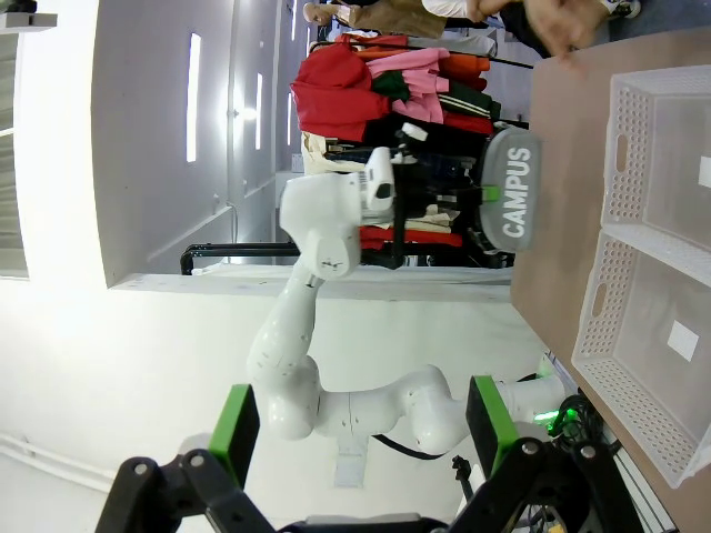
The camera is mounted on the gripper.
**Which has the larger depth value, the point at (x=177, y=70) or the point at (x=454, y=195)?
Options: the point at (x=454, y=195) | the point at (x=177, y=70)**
the point at (x=177, y=70)

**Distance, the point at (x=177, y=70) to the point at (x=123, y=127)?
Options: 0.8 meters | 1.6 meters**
0.8 meters

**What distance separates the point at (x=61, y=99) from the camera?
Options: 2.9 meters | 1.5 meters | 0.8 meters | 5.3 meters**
1.5 meters

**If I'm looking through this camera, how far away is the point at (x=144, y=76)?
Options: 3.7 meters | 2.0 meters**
2.0 meters

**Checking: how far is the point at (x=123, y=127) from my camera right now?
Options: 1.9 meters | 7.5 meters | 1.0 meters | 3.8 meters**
1.9 meters

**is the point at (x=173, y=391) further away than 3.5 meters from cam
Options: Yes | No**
No

